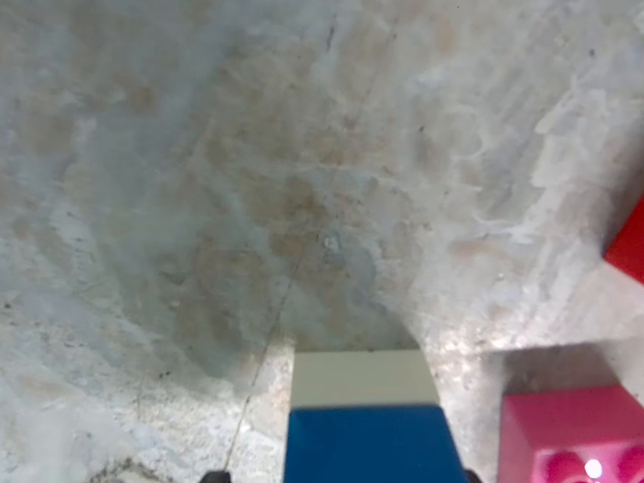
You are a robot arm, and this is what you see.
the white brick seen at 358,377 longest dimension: 3.2 cm
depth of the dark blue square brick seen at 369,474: 8.1 cm
